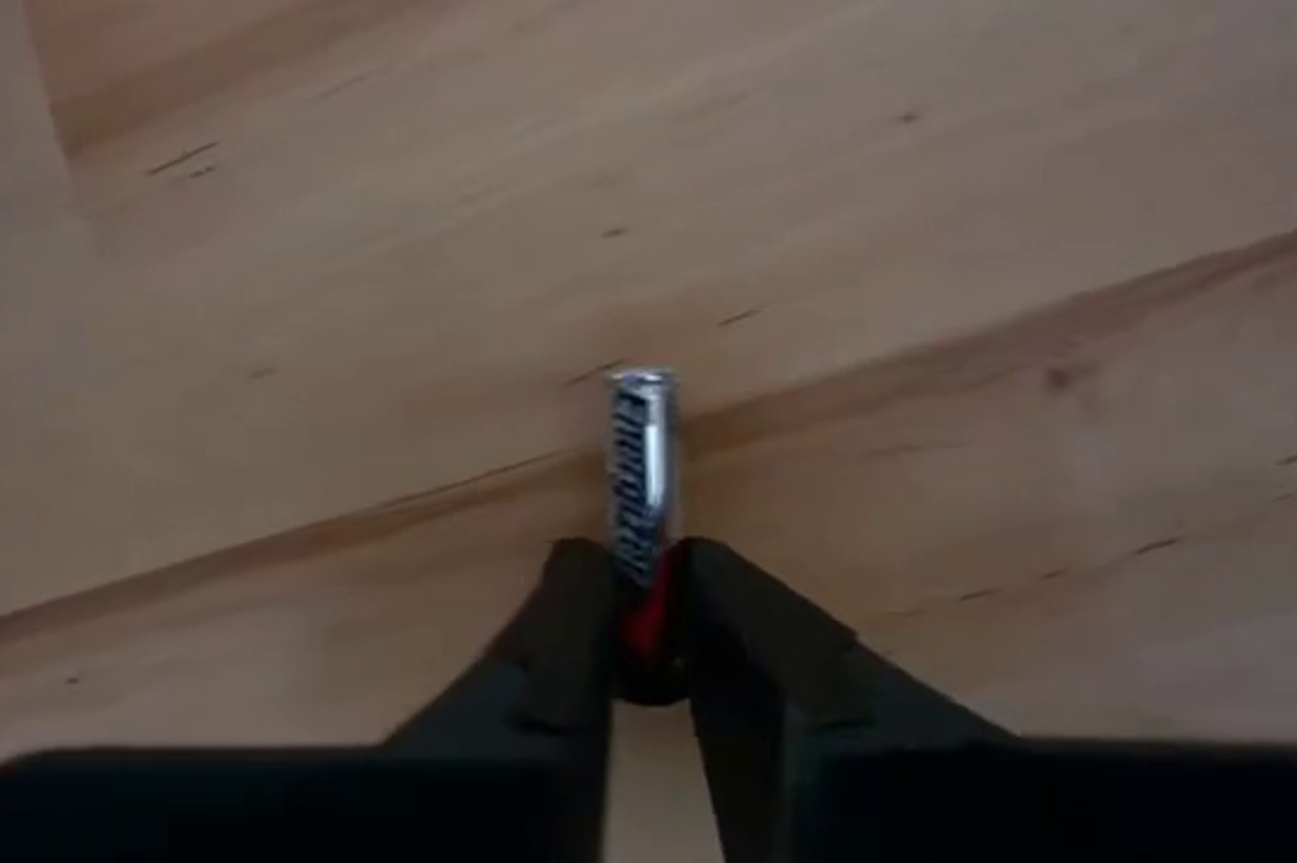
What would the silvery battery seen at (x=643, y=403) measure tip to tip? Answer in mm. 26 millimetres
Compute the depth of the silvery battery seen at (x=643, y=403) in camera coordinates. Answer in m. 0.095 metres
